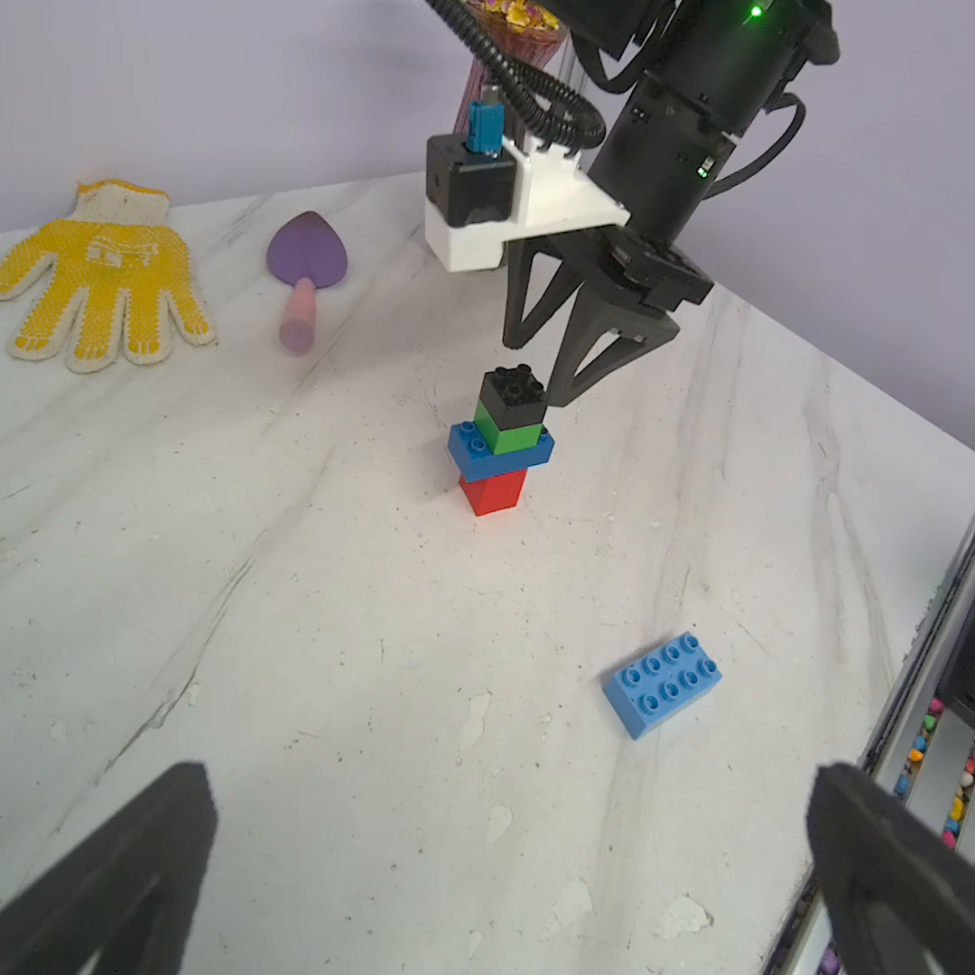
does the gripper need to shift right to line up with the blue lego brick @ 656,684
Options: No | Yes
Yes
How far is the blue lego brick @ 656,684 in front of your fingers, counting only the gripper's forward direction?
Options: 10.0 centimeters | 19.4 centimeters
19.4 centimeters
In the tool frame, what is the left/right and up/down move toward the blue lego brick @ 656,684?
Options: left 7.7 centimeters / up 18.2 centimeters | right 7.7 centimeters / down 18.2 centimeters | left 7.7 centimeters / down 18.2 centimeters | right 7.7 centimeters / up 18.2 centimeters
right 7.7 centimeters / down 18.2 centimeters
